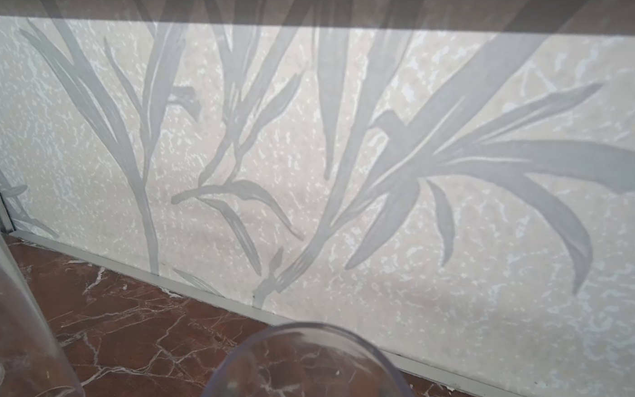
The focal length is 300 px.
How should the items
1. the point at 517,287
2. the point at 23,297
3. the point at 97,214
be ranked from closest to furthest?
the point at 23,297
the point at 517,287
the point at 97,214

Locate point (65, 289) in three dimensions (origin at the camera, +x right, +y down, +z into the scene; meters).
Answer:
(-0.391, 0.133, 0.446)

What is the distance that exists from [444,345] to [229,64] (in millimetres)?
417

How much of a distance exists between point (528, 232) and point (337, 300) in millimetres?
235

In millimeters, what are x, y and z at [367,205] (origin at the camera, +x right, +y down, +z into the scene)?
(59, 9, 364)

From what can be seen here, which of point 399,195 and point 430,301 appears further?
point 430,301

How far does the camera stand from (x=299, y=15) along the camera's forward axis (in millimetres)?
320

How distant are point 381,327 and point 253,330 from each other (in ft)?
0.579

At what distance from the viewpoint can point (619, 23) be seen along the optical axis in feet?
0.825

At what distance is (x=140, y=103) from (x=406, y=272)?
1.346ft

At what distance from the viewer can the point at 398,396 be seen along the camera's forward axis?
0.065 m

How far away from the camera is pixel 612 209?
29.1cm

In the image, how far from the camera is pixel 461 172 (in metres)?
0.321

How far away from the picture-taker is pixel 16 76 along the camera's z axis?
18.46 inches

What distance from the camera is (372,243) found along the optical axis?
14.86 inches

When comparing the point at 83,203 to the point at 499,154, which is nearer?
the point at 499,154

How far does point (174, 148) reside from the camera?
424mm

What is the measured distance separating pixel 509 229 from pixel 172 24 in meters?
0.430

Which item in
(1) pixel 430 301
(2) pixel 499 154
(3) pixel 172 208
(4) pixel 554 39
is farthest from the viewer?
(3) pixel 172 208

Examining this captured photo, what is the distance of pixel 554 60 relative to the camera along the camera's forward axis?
0.887ft

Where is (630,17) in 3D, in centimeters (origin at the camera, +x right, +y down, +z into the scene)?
(23.2, -12.4, 24.9)

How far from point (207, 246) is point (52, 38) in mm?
341
